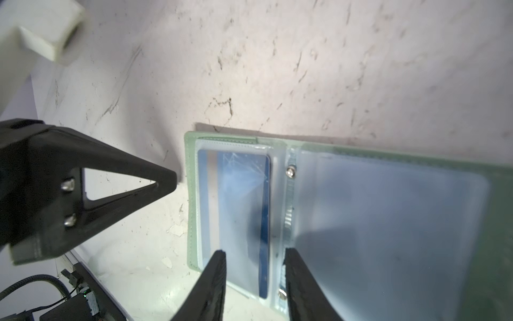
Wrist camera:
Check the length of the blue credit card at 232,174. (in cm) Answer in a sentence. The span of the blue credit card at 232,174 along its longest direction is 9.2cm.
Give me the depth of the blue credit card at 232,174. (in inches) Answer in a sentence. Along the camera's viewing axis, the blue credit card at 232,174 is 4.8in out.
